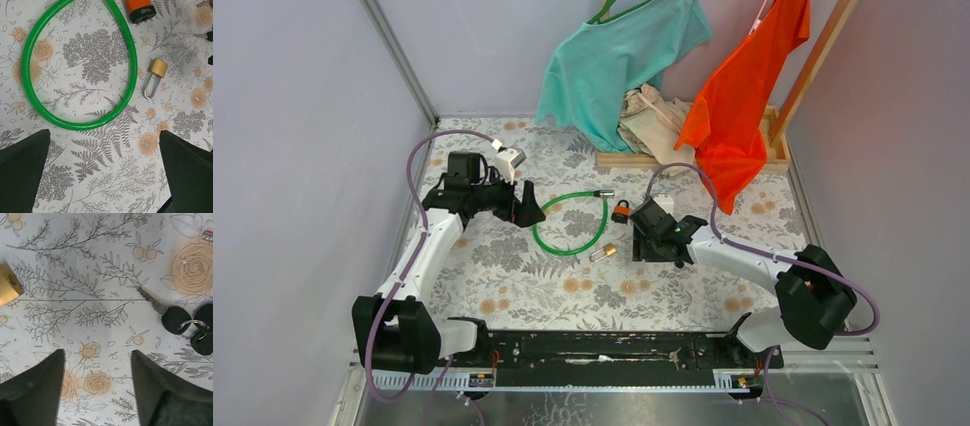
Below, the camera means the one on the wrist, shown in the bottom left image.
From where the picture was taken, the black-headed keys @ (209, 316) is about 16.8 centimeters away.
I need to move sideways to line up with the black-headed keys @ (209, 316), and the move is 9.2 centimeters to the right.
